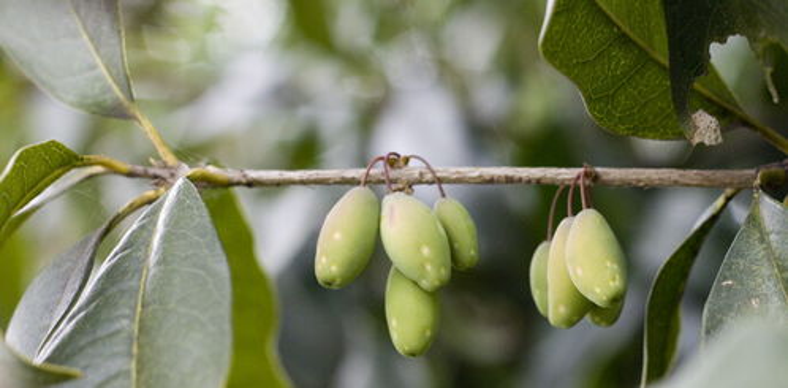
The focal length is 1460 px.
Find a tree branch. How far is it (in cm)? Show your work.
Location: (453, 178)
Edge pixels: (102, 163), (757, 173)
Apparent size = √((757 - 102)² + (173 - 163)²) = 655 px
Actual size ≈ 10.2 cm
Distance from the camera = focal length × actual size / apparent size = 1460 × 10.2 / 655 = 22.7 cm
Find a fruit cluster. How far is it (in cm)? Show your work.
Location: (404, 246)
Edge pixels: (363, 179), (437, 327)
Apparent size = √((437 - 363)² + (327 - 179)²) = 165 px
Actual size ≈ 2.5 cm
Distance from the camera = focal length × actual size / apparent size = 1460 × 2.5 / 165 = 22.1 cm
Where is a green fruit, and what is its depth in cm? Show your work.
Location: (562, 284)
Edge pixels: (559, 224), (567, 327)
Apparent size = √((567 - 559)² + (327 - 224)²) = 103 px
Actual size ≈ 1.5 cm
Distance from the camera = focal length × actual size / apparent size = 1460 × 1.5 / 103 = 21.3 cm
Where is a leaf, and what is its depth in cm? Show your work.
Location: (53, 295)
Edge pixels: (15, 349), (103, 227)
Apparent size = √((103 - 15)² + (349 - 227)²) = 150 px
Actual size ≈ 2.4 cm
Distance from the camera = focal length × actual size / apparent size = 1460 × 2.4 / 150 = 23.4 cm
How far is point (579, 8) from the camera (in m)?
0.210
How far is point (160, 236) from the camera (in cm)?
21.2
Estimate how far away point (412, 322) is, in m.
0.220
